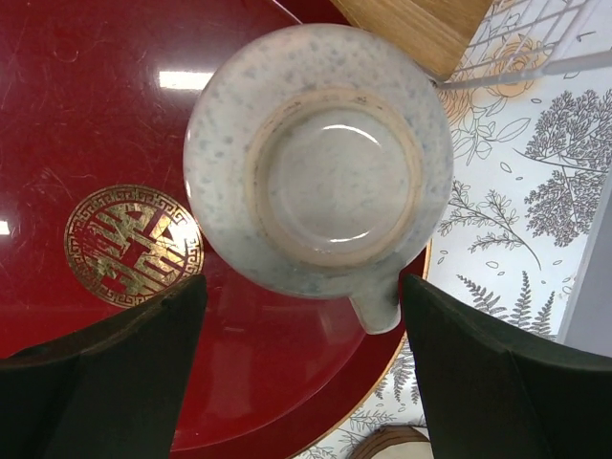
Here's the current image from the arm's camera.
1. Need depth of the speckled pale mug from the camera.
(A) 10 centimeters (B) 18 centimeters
A
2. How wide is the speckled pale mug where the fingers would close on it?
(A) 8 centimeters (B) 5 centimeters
A
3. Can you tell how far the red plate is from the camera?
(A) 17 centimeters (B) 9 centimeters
A
